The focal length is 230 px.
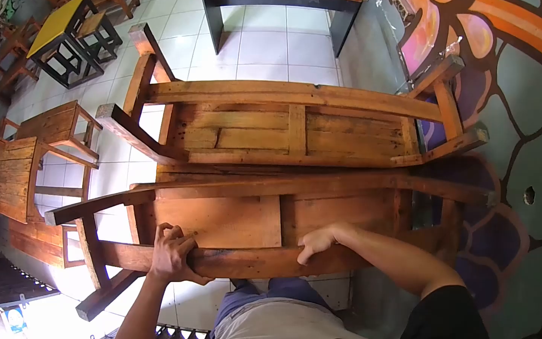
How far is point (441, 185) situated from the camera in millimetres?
495

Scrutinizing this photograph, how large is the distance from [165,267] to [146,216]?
36.7cm

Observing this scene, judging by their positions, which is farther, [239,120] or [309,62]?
[309,62]

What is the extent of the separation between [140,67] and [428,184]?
0.882m

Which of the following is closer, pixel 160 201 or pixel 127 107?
pixel 127 107

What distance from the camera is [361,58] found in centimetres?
135.2

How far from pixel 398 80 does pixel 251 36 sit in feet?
4.600

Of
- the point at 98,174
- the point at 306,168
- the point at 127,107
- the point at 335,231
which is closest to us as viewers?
the point at 335,231

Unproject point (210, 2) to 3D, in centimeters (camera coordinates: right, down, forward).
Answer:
(-42.7, -114.2, 125.1)

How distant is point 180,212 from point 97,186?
152.4cm

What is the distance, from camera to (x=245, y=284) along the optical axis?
1328 mm

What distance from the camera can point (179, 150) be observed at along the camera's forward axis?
0.721 meters

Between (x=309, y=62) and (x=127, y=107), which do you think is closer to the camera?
(x=127, y=107)

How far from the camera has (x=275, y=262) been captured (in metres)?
0.461

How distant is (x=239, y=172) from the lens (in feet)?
2.627

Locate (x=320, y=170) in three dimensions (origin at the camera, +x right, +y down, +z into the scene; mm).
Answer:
(170, 4, 789)

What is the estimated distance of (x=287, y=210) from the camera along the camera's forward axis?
2.354 ft

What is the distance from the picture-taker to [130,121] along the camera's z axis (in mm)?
483

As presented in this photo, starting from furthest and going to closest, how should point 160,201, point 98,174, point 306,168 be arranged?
1. point 98,174
2. point 306,168
3. point 160,201

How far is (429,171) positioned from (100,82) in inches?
106.52

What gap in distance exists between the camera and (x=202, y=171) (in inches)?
31.91

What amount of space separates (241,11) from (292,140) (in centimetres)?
183.5

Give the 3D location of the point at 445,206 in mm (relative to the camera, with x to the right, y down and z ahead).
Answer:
(421, 88, 441)
